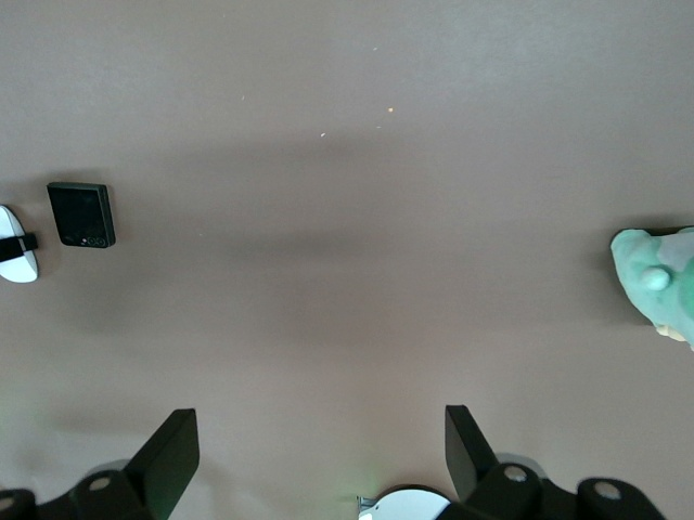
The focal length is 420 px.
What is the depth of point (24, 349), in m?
0.661
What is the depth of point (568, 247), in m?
0.484
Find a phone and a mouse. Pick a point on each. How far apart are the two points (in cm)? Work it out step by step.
Phone: pixel (81, 215), depth ≈ 53.7 cm
Mouse: pixel (13, 260), depth ≈ 58.3 cm
Gap in the image plane ≈ 13.9 cm
Depth gap = 58.3 - 53.7 = 4.6 cm
Total distance = sqrt(gap in the image plane^2 + depth gap^2) = sqrt(13.9^2 + 4.6^2) = 14.6 cm
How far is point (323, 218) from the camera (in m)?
0.510
